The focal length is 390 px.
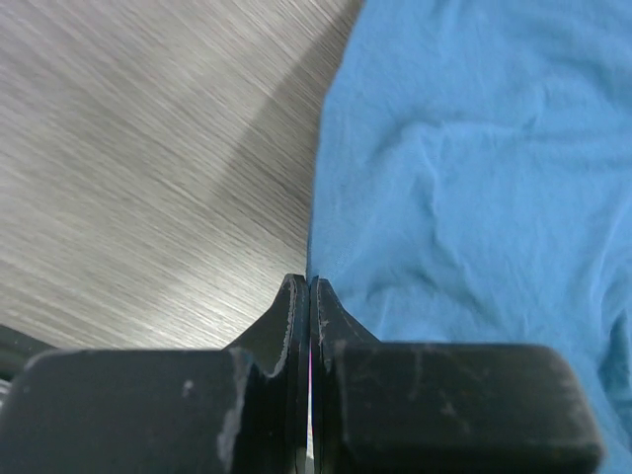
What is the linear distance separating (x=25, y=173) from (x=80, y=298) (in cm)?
7.6

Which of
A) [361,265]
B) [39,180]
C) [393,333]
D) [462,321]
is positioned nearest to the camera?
[39,180]

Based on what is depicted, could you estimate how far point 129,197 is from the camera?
228mm

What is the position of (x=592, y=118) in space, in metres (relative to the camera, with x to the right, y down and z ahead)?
(0.248, -0.109, 0.346)

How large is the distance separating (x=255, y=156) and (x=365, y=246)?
97 mm

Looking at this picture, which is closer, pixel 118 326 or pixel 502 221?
pixel 118 326

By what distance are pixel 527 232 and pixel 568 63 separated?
0.150 meters

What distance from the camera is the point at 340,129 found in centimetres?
26.6

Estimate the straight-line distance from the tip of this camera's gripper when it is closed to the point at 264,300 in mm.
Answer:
129

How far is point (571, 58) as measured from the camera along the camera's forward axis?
1.083 feet

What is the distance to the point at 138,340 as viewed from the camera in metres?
0.244

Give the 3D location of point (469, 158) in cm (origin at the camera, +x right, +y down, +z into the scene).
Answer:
(12.0, -6.4, 30.4)

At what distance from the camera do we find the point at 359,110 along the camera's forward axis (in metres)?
0.270

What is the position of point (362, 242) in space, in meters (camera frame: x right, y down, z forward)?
(0.032, 0.002, 0.271)

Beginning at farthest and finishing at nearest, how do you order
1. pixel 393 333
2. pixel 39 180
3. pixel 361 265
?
pixel 393 333 > pixel 361 265 > pixel 39 180

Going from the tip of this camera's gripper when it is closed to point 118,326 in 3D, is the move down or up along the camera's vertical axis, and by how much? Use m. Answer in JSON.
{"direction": "down", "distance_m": 0.036}

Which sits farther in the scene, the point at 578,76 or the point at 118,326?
the point at 578,76

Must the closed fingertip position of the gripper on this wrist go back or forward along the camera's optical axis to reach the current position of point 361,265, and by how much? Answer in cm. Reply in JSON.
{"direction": "forward", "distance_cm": 12.1}

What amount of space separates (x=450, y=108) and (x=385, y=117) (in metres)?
0.058

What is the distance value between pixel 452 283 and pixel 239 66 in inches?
8.79

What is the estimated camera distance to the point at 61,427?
30mm

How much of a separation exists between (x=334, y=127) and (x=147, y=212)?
0.133m

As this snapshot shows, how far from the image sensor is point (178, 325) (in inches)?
9.90

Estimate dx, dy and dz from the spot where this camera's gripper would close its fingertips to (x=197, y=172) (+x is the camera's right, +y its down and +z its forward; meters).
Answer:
(-0.070, -0.060, 0.091)

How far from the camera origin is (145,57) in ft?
0.715

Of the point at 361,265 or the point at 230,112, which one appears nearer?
the point at 230,112

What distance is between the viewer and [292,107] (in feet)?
0.837
